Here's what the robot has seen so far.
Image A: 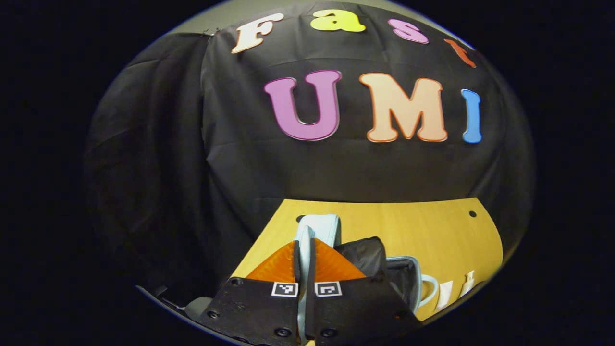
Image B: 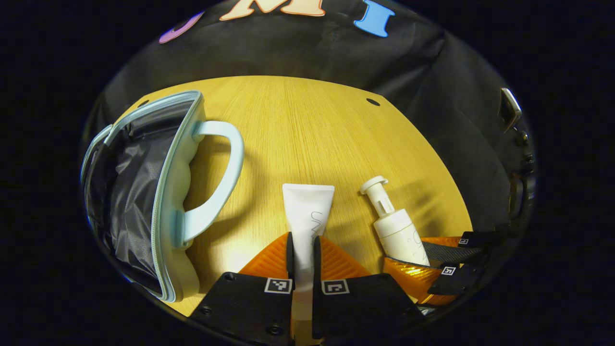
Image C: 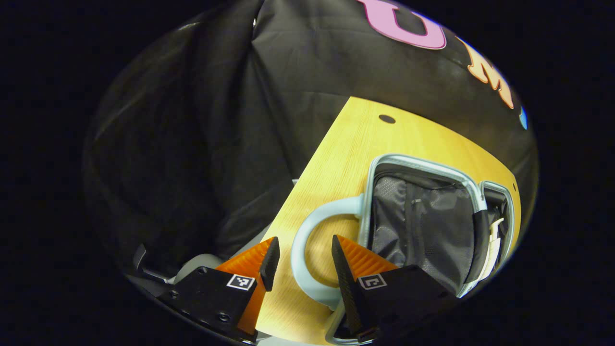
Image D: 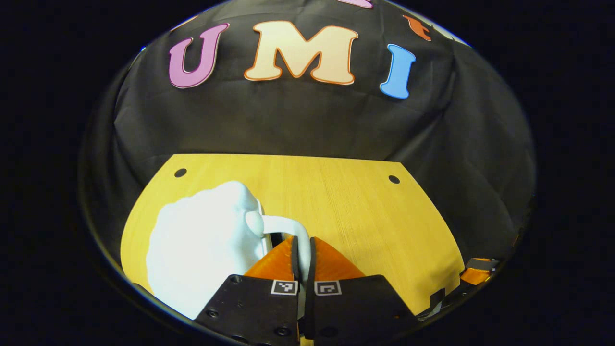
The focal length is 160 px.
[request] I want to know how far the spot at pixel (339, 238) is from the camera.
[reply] 328 mm
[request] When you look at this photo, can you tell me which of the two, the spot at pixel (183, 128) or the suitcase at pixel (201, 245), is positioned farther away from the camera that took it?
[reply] The spot at pixel (183, 128)
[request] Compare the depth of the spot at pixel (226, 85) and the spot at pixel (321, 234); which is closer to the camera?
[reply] The spot at pixel (321, 234)
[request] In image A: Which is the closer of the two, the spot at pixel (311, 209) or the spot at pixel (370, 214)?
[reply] The spot at pixel (370, 214)
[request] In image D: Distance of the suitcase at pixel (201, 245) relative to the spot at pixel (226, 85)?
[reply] 538 mm
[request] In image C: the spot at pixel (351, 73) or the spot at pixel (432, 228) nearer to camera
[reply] The spot at pixel (432, 228)
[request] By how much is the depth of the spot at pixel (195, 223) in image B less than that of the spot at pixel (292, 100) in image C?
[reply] 459 mm
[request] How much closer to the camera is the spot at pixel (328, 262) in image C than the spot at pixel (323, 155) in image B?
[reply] 90 mm
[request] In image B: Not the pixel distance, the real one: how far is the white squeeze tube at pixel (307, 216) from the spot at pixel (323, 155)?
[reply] 125 mm
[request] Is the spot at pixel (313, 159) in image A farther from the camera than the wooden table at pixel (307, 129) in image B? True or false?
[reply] True
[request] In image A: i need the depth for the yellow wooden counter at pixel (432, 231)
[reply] 363 mm
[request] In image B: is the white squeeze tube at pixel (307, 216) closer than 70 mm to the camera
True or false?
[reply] False
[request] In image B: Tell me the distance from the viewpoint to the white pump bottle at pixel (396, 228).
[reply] 147 mm
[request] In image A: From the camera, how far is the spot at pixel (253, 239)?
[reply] 881 mm
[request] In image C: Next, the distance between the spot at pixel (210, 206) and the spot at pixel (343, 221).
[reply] 558 mm
